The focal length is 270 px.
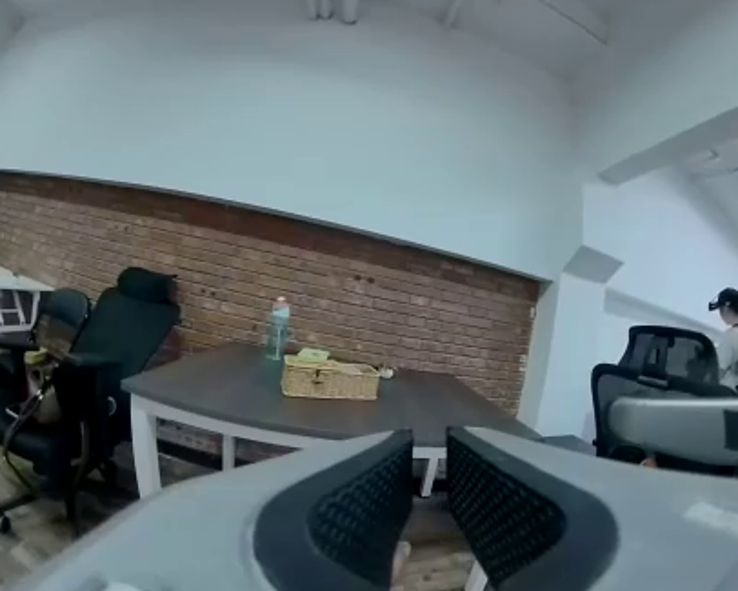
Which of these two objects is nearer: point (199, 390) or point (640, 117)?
point (199, 390)

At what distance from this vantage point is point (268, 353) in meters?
1.237

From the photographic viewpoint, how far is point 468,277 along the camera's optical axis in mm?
1528

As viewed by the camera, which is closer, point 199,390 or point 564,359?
point 199,390

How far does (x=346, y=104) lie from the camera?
53.92 inches

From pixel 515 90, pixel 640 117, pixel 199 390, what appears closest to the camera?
pixel 199 390

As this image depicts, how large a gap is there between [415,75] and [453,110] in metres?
0.328

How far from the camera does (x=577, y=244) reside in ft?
4.133

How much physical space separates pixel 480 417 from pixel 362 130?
1488mm

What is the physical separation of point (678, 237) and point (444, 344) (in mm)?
2619

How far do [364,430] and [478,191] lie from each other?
1.349m

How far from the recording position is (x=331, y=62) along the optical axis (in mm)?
1368

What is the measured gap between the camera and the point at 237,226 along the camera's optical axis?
1456mm

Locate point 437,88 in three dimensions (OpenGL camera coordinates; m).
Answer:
(0.357, 1.283, -1.413)

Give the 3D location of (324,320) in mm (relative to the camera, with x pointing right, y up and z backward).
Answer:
(-236, -133, -1473)

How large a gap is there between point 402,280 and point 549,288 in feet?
3.058

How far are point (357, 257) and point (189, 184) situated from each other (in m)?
0.963

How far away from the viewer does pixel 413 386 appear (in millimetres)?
1165

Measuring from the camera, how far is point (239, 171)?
4.355 feet

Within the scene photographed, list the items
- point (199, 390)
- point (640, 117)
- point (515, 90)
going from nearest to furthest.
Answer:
point (199, 390)
point (640, 117)
point (515, 90)

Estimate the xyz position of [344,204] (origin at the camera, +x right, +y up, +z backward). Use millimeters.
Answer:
(-132, 452, -1358)

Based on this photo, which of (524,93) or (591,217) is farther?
(524,93)

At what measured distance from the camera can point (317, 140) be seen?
135.6cm
